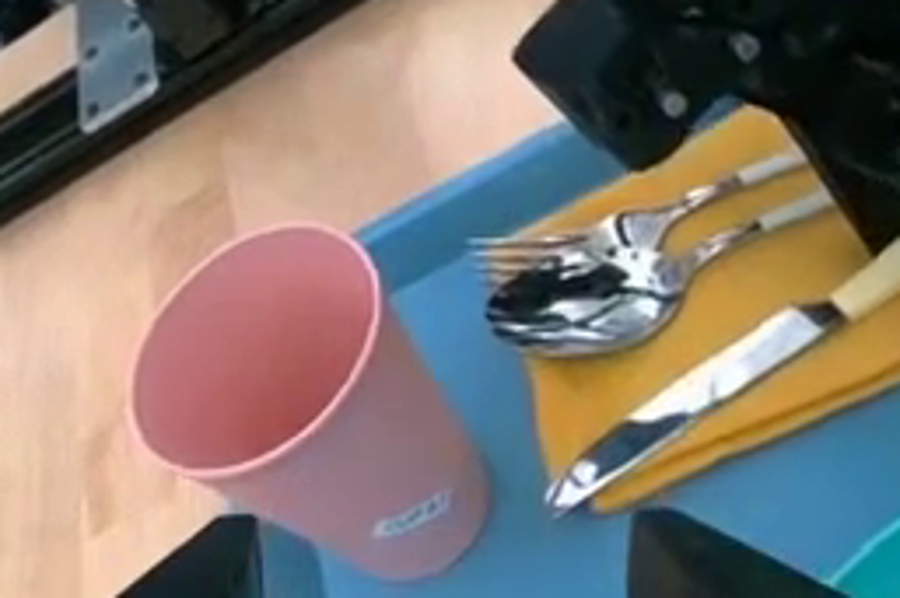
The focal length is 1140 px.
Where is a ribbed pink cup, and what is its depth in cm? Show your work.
Pixel: (302, 351)
Endpoints: (208, 264), (381, 576)
Size in the image = sqrt((381 - 208)^2 + (576 - 264)^2) = 357 px
Real size ≈ 11.1 cm
Depth = focal length * real size / size in the image = 1140 * 11.1 / 357 = 35.4 cm
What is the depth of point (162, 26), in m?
0.576
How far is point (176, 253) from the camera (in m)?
0.534
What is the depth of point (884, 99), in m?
0.260
